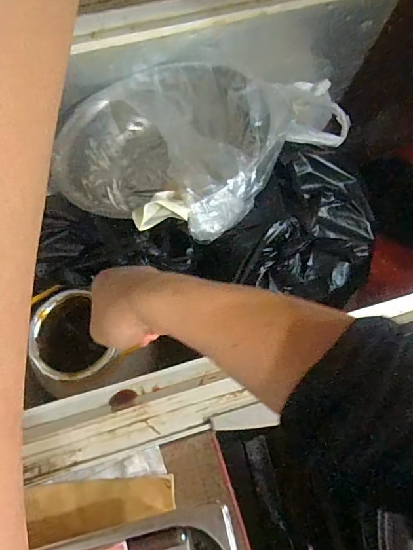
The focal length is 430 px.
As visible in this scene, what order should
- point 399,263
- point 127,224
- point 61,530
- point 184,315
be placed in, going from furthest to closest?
point 399,263 > point 127,224 > point 61,530 > point 184,315

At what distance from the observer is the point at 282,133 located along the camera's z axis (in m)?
0.62

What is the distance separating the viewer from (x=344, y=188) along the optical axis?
0.68 meters

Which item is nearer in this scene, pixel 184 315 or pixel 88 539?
pixel 184 315

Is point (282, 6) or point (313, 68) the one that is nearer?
point (282, 6)

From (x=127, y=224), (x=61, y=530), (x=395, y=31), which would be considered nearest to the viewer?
(x=61, y=530)

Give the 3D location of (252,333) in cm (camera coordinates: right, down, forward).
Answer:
(2.9, 3.8, 27.6)

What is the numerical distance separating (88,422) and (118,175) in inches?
17.47

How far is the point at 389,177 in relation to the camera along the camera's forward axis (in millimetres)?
925

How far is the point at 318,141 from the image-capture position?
0.70 meters

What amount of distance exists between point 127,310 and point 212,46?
0.58 metres

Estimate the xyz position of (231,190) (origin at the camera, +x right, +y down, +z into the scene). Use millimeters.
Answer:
(31, -107, 548)

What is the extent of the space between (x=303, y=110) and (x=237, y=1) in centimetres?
21.9

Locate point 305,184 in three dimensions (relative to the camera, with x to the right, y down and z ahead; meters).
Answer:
(0.151, -0.137, 0.655)

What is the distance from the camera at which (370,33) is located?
2.682ft

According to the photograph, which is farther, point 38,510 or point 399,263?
point 399,263

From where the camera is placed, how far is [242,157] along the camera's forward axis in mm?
561

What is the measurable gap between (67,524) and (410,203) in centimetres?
83.5

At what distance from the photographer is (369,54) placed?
0.86 m

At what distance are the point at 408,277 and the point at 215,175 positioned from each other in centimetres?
61.3

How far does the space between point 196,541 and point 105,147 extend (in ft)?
1.97

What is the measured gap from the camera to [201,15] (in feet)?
2.31

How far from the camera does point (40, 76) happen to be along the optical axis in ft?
0.26
